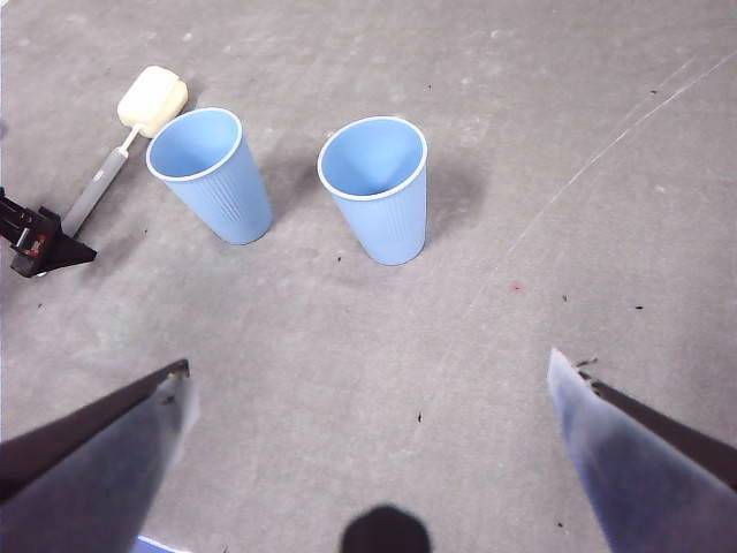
<question>What's the distance from my viewpoint to the blue ribbed cup at [198, 154]? No need to be exact.</question>
<answer>Roughly 18 in from the viewpoint.</answer>
<question>Could you tell me whether the blue ribbed cup at [198, 154] would fit into a gap 6 in wide? (yes/no)</question>
<answer>yes</answer>
